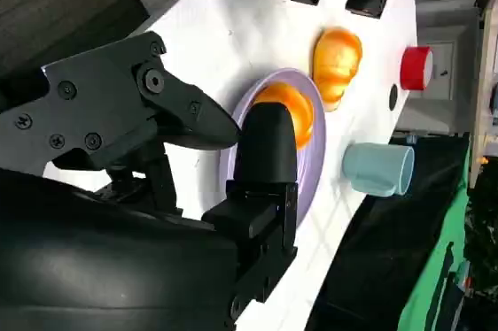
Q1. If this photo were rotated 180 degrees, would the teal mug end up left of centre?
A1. Yes

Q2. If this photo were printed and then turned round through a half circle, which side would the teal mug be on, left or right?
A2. Left

